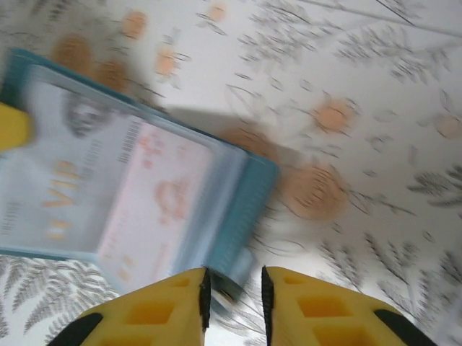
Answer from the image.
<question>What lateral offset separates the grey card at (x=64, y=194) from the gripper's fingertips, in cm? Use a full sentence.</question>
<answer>The arm's lateral step to align the jaws with the grey card at (x=64, y=194) is 9 centimeters left.</answer>
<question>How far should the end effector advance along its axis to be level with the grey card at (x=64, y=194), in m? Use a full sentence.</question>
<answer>The grey card at (x=64, y=194) lies ahead of the gripper tips, along the gripper axis, by 0.06 meters.</answer>
